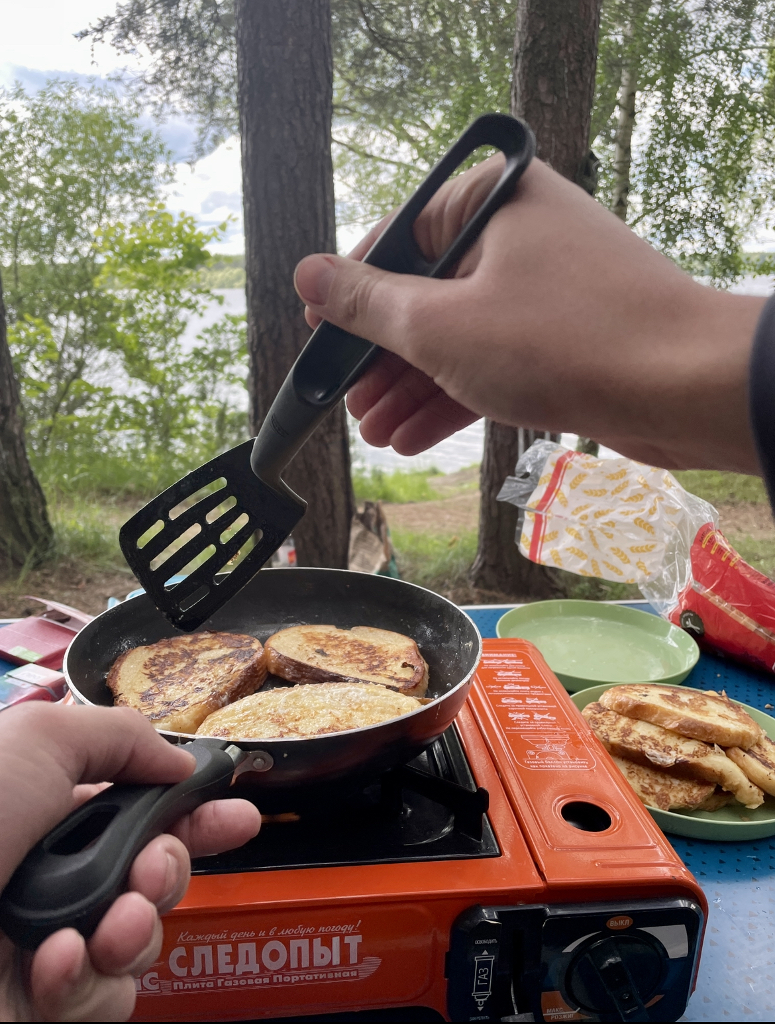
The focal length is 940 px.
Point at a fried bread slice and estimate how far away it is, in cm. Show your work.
Position in the image: (307, 712)
Endpoints: (197, 730), (416, 699)
Size in the image = √((416 − 197)² + (730 − 699)²) = 221 px
Physical size ≈ 11.0 cm
Depth = focal length × physical size ÷ size in the image = 940 × 11.0 ÷ 221 = 46.8 cm
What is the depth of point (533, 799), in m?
0.45
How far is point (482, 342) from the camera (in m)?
0.40
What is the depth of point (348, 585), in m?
0.65
